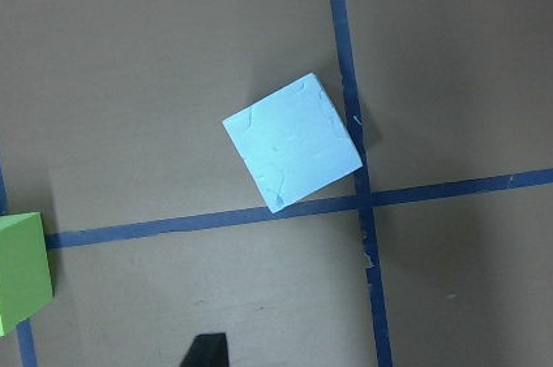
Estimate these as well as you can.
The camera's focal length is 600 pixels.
how far left-right is the block at x=294, y=143 relative to the hand
[inches] Roughly is fine. left: 2
How far in front of the end effector tip, along its axis, is the block at x=294, y=143? [inches] Roughly is fine. Digits only. 7
